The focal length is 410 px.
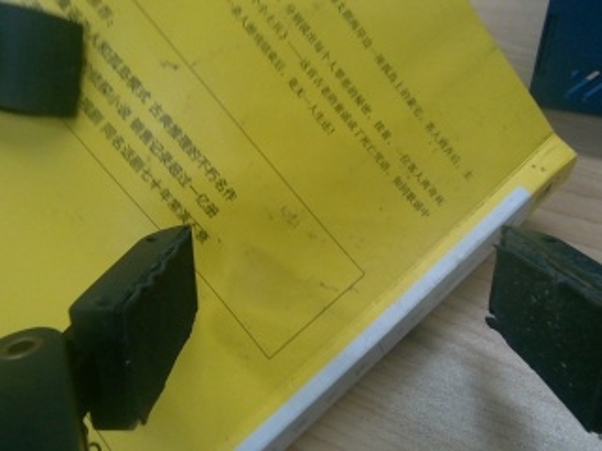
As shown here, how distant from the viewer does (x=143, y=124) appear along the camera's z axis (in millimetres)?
104

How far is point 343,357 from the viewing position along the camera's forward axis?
0.308 feet

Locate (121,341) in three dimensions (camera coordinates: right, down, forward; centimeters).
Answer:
(-2.6, 1.7, 6.1)

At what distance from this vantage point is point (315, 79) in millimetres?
96

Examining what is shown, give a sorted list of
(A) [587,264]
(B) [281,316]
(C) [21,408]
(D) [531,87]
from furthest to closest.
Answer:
(D) [531,87] > (B) [281,316] > (A) [587,264] > (C) [21,408]

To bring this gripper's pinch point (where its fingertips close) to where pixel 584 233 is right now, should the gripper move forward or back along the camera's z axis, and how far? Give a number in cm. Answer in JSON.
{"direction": "forward", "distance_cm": 2.3}

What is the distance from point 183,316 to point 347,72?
0.07m

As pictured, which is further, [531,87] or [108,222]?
[531,87]

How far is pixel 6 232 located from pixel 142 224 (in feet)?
0.11

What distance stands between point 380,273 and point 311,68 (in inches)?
2.02

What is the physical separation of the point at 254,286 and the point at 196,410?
3.2cm

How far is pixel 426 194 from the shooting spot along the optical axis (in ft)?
0.33

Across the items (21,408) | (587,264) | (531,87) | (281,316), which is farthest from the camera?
(531,87)

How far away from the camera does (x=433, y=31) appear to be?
97 mm

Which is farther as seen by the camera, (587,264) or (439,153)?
(439,153)

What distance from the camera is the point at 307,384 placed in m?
0.09

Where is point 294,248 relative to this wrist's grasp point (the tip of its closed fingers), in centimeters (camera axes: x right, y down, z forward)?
(-1.2, -0.1, -1.4)

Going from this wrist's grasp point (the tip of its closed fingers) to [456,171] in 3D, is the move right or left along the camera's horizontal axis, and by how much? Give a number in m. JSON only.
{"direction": "right", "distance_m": 0.028}

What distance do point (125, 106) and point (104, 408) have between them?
0.07m

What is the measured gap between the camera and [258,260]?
3.85 inches

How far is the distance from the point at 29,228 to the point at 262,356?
68 mm

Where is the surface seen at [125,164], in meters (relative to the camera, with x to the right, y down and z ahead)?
(-0.045, -0.016, 0.105)

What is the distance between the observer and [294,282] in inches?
3.84

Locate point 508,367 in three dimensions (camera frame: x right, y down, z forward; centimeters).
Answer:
(6.0, 4.1, 11.6)

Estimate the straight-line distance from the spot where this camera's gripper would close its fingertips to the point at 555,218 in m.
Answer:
0.08

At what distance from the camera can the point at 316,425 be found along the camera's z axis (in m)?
0.12
